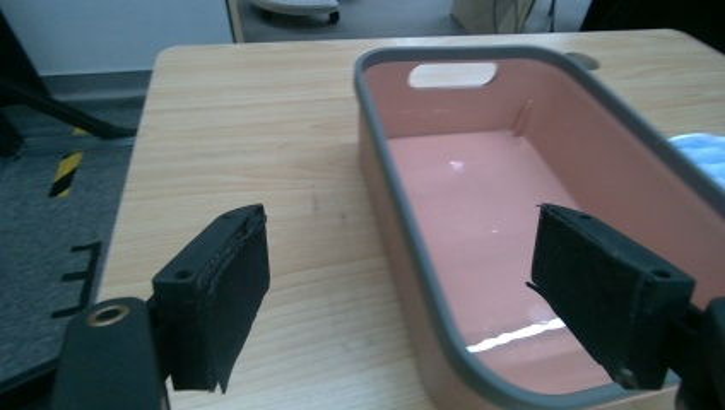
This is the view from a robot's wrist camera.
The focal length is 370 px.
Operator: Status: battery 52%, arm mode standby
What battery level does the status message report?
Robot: The battery level is 52%.
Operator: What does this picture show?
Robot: A robot gripper's two black fingers are held over a light wooden table with an empty pink plastic tub on it.
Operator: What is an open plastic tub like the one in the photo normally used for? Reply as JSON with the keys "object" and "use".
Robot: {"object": "plastic tub", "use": "holding or carrying things"}
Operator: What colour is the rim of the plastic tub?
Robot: The rim is grey.
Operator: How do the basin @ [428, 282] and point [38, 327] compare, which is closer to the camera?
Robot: It looks like the basin @ [428, 282] is nearer.
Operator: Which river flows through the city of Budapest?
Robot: The Danube flows through Budapest.
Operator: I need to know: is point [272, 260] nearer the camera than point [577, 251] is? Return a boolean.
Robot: false
